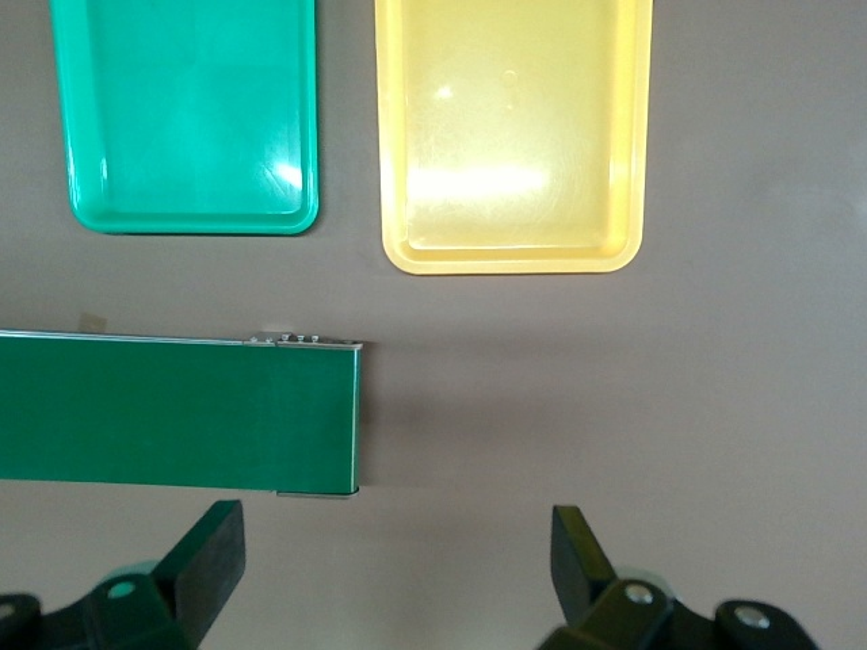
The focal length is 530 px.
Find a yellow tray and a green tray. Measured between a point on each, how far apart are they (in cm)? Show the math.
Yellow tray: pixel (512, 102), depth ≈ 53.5 cm
Green tray: pixel (187, 95), depth ≈ 53.4 cm
Gap across the image ≈ 33.4 cm
Depth gap = 53.5 − 53.4 = 0.1 cm
Distance = √(gap across the image² + depth gap²) = √(33.4² + 0.1²) = 33.4 cm
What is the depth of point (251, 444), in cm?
52.2
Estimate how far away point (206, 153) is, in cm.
54.3
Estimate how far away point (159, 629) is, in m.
0.091
